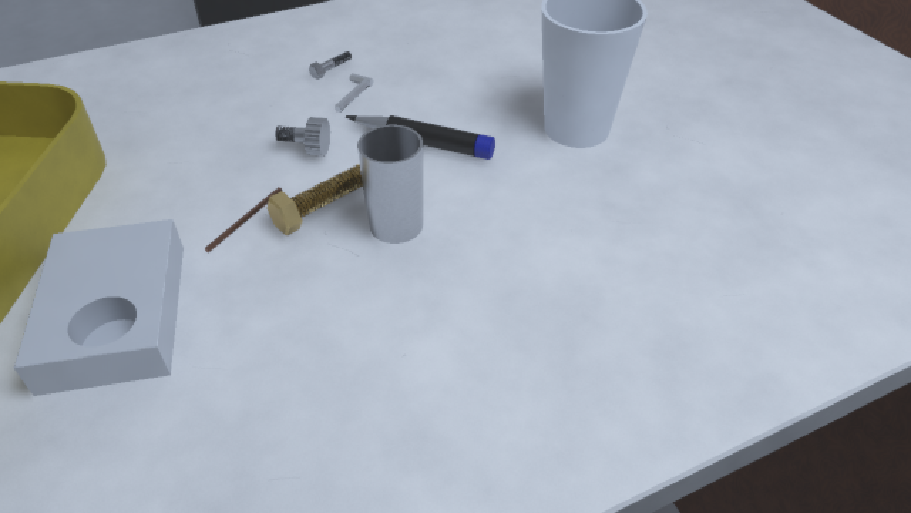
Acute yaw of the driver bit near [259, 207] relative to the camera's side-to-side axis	59°
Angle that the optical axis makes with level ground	45°
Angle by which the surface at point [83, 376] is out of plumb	0°
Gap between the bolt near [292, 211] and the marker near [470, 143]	5.4 cm
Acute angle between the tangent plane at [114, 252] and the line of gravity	90°
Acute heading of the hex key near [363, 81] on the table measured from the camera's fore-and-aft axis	27°
